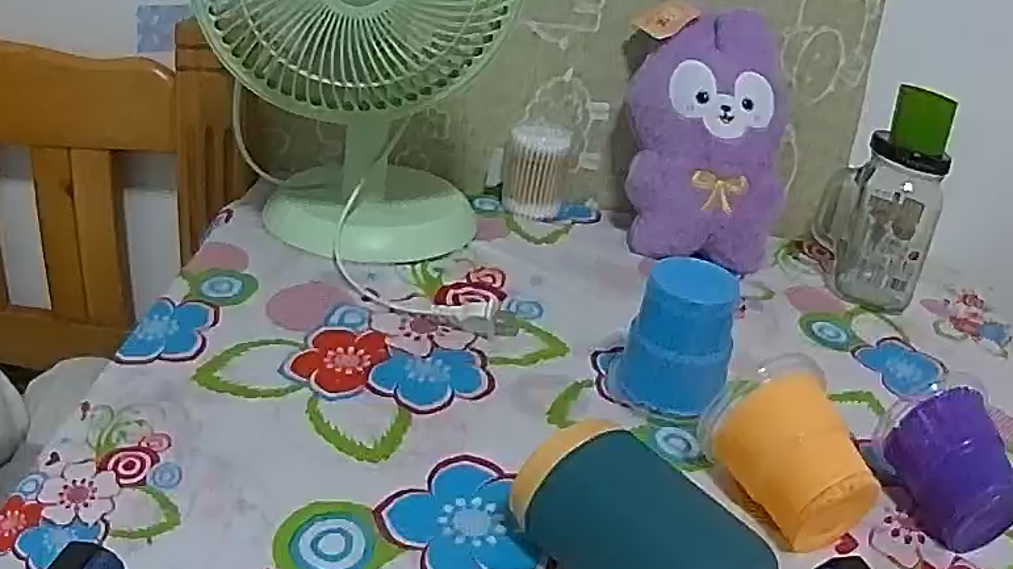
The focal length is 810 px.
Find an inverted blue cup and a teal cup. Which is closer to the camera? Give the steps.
Inverted blue cup: pixel (678, 335), depth ~ 43.4 cm
Teal cup: pixel (643, 542), depth ~ 30.5 cm
Compare the depths: 30.5 < 43.4
Closer: teal cup
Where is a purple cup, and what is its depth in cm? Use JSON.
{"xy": [954, 469], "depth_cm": 36.0}
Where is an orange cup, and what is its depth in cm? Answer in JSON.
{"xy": [796, 463], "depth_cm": 35.8}
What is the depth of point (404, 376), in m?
0.474
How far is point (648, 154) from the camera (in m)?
0.650
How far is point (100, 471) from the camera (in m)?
0.367
